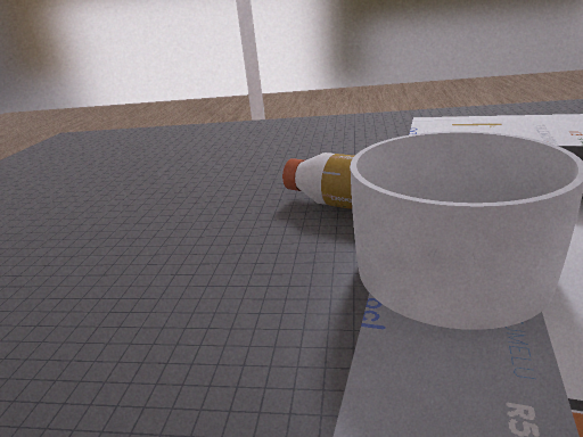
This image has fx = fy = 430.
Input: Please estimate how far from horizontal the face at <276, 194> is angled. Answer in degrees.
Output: 0
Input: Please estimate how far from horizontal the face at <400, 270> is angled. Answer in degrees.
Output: 87
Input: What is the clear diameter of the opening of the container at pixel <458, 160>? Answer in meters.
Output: 0.122
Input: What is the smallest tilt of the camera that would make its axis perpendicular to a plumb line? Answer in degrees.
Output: 26
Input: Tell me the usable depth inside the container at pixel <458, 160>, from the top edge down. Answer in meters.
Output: 0.069
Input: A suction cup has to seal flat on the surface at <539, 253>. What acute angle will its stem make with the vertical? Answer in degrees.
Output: 88
